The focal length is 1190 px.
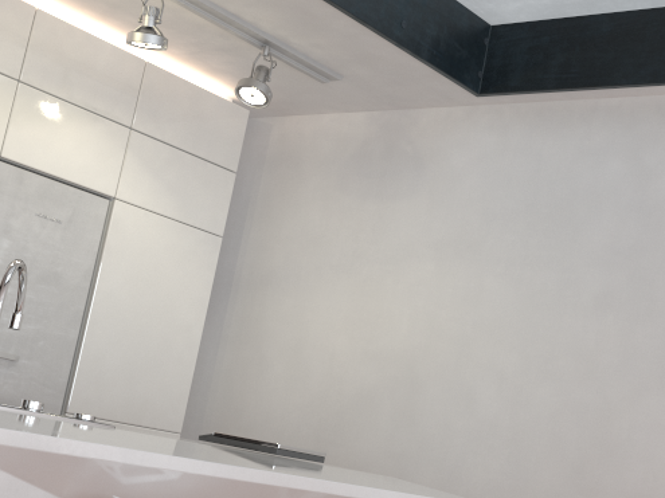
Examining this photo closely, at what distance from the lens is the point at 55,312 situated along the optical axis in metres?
4.89

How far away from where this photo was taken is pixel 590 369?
173 inches

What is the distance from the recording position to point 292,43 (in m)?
4.79

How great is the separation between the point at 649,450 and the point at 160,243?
7.54ft

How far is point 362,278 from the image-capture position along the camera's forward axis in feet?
17.3

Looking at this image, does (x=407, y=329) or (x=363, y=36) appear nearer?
(x=363, y=36)

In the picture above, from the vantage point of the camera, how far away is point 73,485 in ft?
8.86

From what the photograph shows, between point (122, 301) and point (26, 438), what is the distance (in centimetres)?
259

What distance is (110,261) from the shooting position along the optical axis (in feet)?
16.7

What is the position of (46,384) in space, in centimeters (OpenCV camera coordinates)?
(-115, 55, 487)

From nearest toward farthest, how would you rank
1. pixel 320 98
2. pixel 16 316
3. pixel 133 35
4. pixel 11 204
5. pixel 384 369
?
pixel 16 316, pixel 133 35, pixel 11 204, pixel 384 369, pixel 320 98

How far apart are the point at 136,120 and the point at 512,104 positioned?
5.26 ft

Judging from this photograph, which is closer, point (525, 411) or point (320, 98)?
point (525, 411)

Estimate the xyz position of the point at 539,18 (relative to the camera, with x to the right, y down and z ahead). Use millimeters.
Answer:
(837, -934, 4792)

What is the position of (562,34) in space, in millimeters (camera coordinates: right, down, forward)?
(915, -856, 4715)

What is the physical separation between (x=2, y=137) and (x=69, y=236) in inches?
19.6

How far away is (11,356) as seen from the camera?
4.71 metres

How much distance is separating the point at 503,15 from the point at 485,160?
60cm

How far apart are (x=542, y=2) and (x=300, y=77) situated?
113 cm

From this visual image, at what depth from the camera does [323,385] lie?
525cm

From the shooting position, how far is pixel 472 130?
199 inches

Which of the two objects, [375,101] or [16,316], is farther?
[375,101]

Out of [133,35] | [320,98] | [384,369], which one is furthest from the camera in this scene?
[320,98]
